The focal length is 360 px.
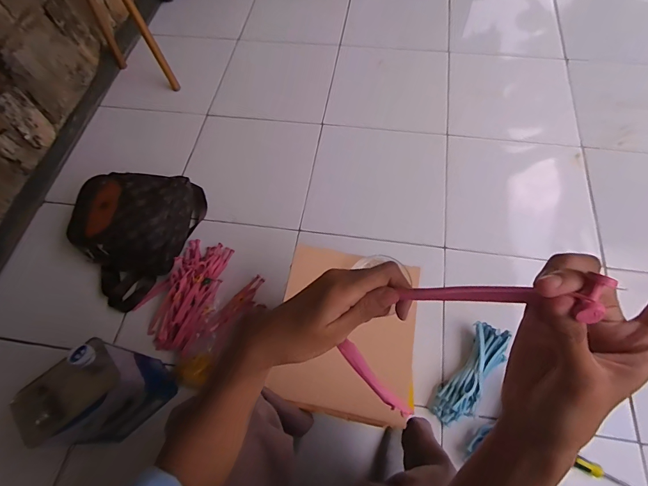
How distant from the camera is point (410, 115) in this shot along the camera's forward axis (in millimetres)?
1144

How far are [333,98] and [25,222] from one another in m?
0.95

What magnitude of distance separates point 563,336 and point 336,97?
1149 millimetres

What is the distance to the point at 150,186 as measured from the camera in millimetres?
887

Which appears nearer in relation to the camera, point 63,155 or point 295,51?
point 63,155

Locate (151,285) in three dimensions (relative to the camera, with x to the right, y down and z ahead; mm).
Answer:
(-430, 105, 917)

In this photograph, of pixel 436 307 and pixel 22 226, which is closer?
pixel 436 307

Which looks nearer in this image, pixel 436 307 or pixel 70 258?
pixel 436 307

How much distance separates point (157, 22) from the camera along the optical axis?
4.654 ft

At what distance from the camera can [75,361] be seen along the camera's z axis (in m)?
0.61

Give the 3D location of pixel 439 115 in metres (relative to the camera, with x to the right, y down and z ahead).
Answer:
(0.363, -0.400, 1.133)

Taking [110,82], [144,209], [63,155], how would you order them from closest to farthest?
[144,209] → [63,155] → [110,82]

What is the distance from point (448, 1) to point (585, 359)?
158.9 cm

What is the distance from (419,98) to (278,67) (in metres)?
0.51

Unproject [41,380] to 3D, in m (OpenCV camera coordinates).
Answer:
(-0.469, 0.229, 0.615)

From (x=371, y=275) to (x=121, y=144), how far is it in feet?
3.72

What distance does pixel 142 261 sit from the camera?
88.2 centimetres

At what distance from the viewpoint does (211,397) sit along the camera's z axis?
11.92 inches

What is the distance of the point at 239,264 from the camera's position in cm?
94.1

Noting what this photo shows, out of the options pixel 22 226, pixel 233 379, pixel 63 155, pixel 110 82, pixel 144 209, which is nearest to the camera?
pixel 233 379

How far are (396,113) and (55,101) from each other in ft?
3.35

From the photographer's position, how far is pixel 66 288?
104.3cm

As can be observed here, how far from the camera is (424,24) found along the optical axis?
1341 millimetres
